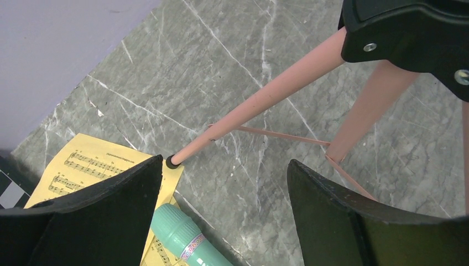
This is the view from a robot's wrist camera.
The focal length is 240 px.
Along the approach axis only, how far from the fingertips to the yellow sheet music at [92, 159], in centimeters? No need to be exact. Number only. 12
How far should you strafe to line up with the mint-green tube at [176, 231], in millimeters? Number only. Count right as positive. -62
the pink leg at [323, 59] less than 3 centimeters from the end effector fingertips no
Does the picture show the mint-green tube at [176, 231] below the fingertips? yes
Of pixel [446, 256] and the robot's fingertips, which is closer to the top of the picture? the robot's fingertips
